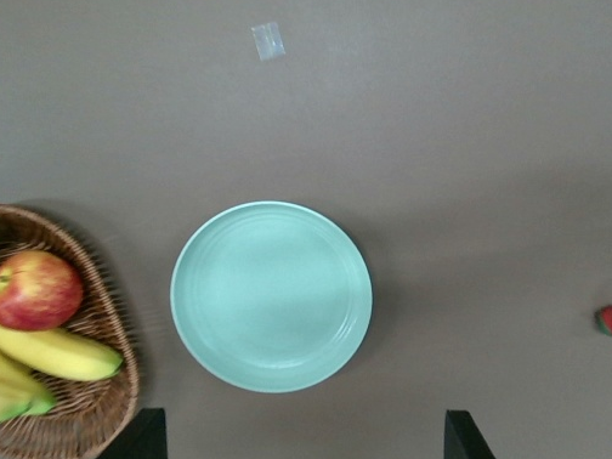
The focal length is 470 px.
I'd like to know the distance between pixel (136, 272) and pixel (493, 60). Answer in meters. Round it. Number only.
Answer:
0.41
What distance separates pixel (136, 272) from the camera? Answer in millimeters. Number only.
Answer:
493
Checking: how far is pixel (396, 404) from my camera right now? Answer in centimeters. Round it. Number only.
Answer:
51
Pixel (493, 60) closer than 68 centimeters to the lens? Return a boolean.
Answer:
true
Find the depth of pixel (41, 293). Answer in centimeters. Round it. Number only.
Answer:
43
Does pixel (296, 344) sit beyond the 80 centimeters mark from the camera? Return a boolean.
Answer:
false
